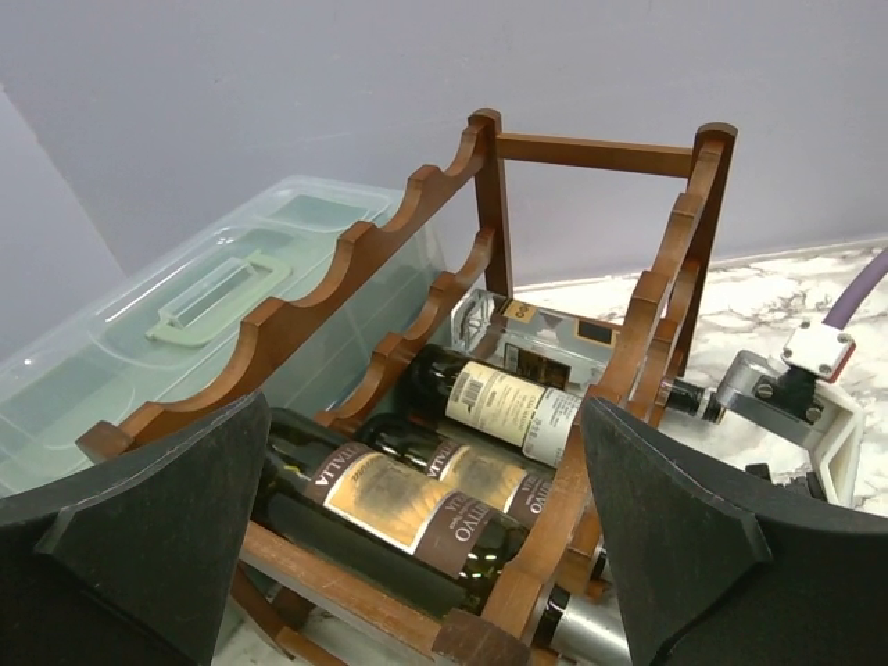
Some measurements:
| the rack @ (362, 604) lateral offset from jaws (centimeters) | 3 left |
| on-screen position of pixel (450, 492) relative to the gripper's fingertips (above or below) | below |
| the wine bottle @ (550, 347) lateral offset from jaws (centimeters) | 11 right |
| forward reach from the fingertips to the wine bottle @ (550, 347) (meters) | 0.26 |
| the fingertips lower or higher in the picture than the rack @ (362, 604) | higher |
